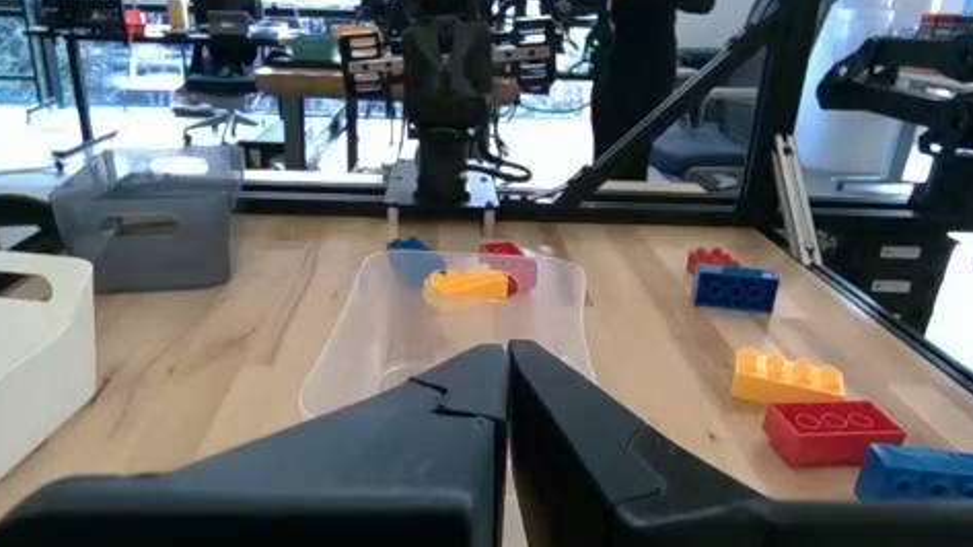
Input: If you stood in front of the camera, facing it, which way, right or left, would you turn your head to look straight at the blue block located at (910, 473)?
Output: left
Input: With y measured upward from the image's bottom edge, which of the yellow brick located at (772, 379) or the blue block located at (910, 473) comes first when sorting by y descending?
Output: the yellow brick
